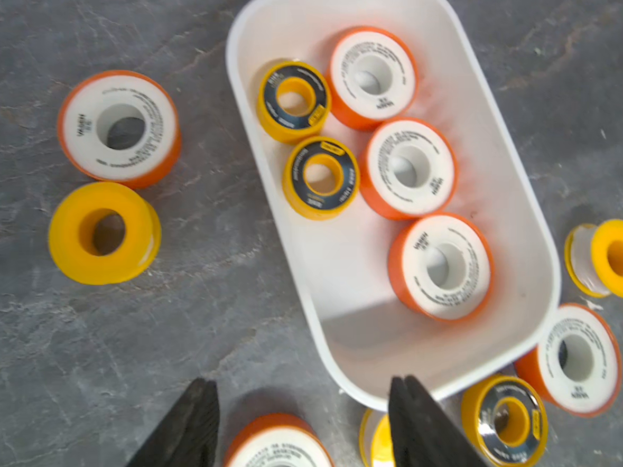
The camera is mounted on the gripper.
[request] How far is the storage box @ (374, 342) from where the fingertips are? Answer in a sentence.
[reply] The gap from the gripper tips to the storage box @ (374, 342) is around 17.2 cm.
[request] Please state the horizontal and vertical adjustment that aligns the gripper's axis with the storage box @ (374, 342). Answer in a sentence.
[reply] Aligning the claw with the storage box @ (374, 342) in the gripper's frame takes 5.1 cm to the right and 11.5 cm down.
